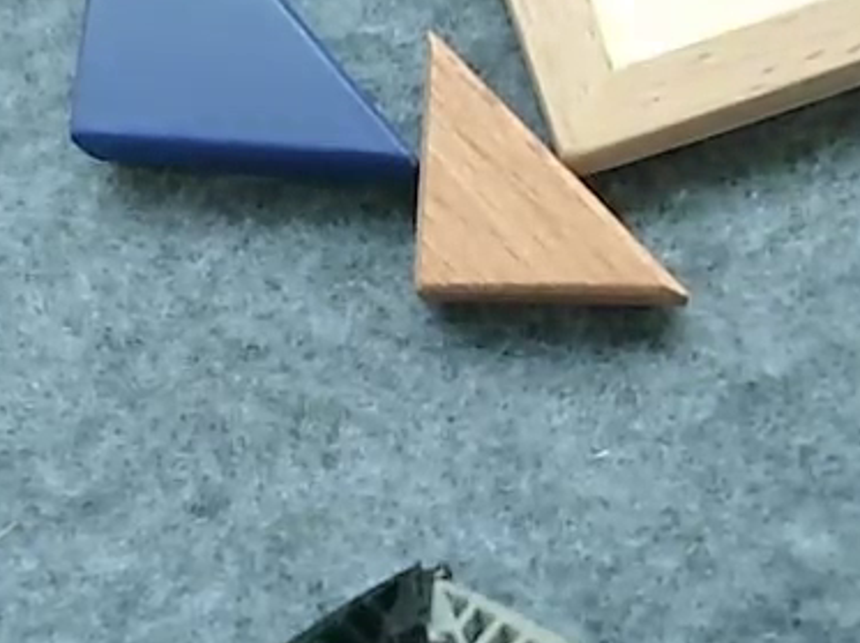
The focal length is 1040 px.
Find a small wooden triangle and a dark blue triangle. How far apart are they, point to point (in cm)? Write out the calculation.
Small wooden triangle: at (515, 229), depth ≈ 13.0 cm
Dark blue triangle: at (201, 72), depth ≈ 13.7 cm
Gap in the image plane ≈ 4.6 cm
Depth gap = 13.7 - 13.0 = 0.7 cm
Distance = √(gap in the image plane² + depth gap²) = √(4.6² + 0.7²) = 4.7 cm
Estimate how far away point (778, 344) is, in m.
0.133
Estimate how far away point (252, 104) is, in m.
0.135
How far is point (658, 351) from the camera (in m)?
0.135
